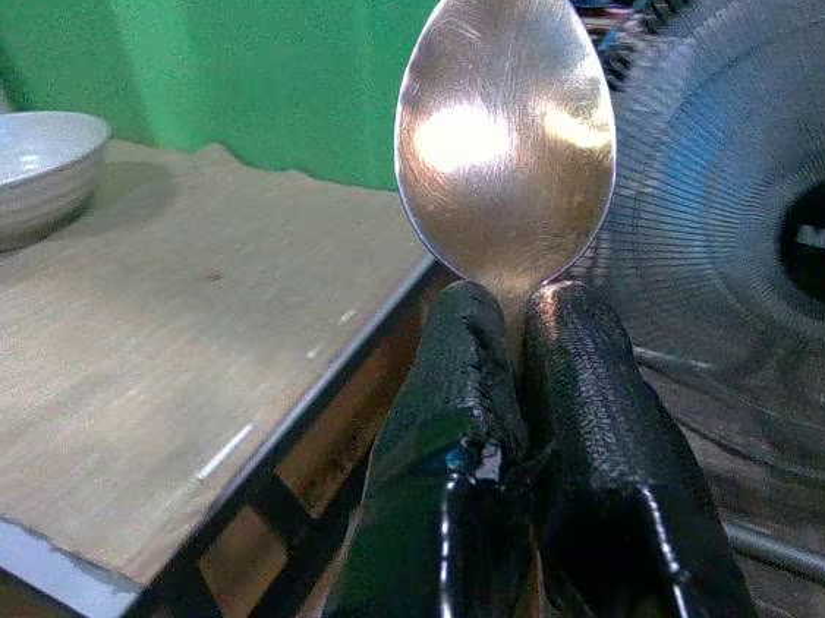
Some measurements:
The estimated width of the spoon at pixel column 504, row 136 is 4.7 cm.
